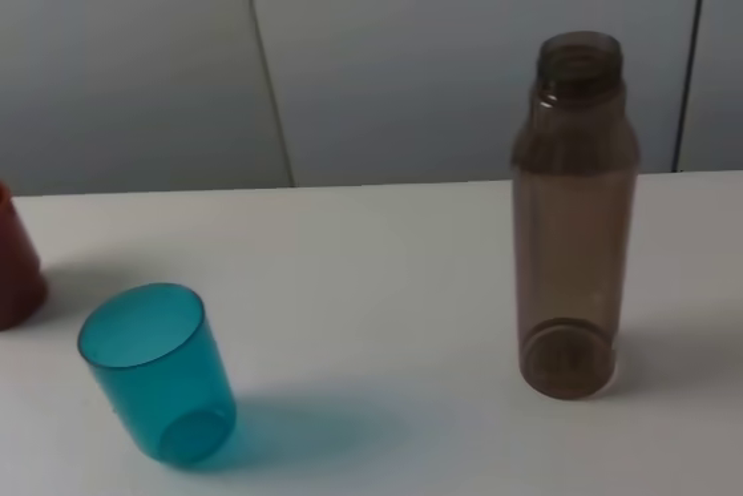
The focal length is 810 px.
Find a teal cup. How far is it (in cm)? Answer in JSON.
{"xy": [146, 345], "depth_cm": 49.5}
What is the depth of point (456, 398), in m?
0.525
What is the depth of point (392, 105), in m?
0.820
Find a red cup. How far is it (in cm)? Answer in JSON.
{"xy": [21, 282], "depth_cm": 60.3}
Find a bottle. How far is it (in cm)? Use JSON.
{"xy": [574, 158], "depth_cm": 39.7}
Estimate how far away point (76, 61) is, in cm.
81.4
